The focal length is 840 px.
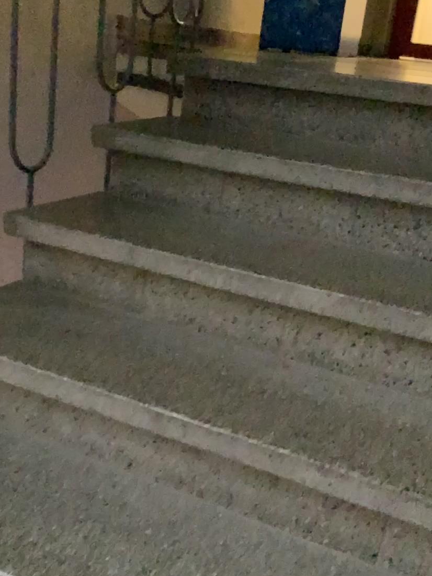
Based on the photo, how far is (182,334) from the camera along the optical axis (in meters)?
1.62

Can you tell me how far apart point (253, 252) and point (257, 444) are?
0.55 m

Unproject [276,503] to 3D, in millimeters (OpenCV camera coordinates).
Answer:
(96, 336, 1294)

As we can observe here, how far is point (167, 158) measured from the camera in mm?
1909

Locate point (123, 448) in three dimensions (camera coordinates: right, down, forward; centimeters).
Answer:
(-16, 27, 140)

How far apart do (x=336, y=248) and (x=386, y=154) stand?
34 cm

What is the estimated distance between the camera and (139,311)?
5.54 feet

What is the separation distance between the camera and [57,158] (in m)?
2.72

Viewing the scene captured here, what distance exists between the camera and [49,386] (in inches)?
55.6

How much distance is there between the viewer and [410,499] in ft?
3.84

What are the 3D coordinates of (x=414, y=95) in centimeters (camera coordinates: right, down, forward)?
(44, -43, 195)

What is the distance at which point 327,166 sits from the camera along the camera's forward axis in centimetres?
180

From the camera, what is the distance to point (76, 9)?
2870 millimetres

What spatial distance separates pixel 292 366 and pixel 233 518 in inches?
13.1

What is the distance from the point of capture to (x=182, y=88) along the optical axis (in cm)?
220
